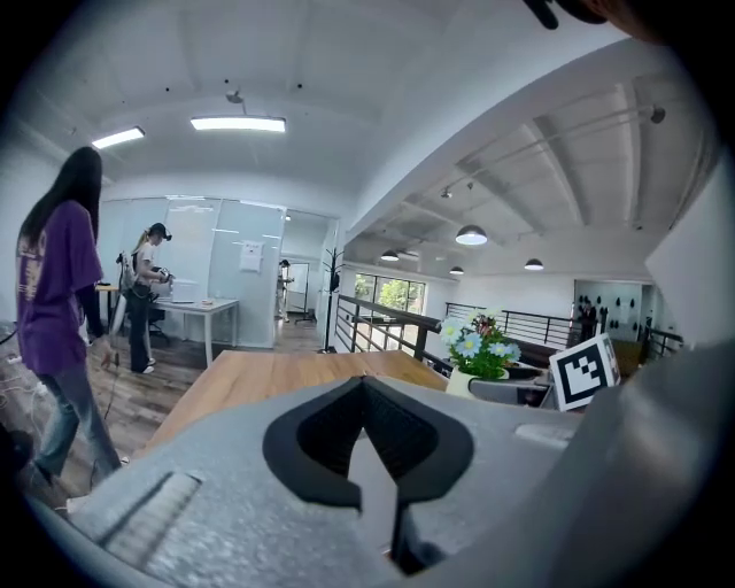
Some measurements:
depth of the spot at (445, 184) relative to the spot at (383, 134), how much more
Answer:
3.8 feet
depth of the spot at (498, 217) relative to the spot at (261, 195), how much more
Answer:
4.6 feet
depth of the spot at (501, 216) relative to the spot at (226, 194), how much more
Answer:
5.1 feet
